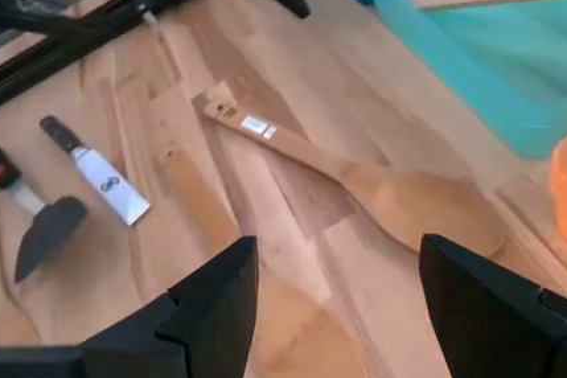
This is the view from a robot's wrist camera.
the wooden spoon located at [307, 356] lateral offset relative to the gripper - Left 1.0 cm
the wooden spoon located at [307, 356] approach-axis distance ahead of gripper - 12.0 cm
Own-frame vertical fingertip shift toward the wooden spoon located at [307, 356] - Down
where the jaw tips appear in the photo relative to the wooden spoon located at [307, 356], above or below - Above
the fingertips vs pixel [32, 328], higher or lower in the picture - Higher
